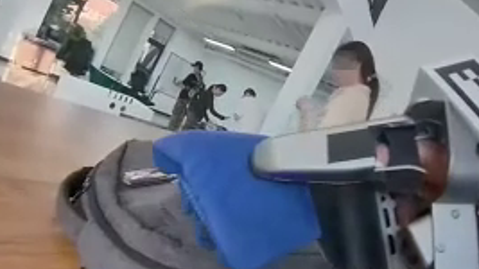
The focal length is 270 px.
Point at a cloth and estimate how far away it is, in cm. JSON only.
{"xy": [255, 221], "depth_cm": 16.4}
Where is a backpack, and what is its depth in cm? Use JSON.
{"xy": [135, 237], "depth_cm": 22.8}
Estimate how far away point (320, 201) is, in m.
0.183
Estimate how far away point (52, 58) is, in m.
4.089
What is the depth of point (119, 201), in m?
0.269
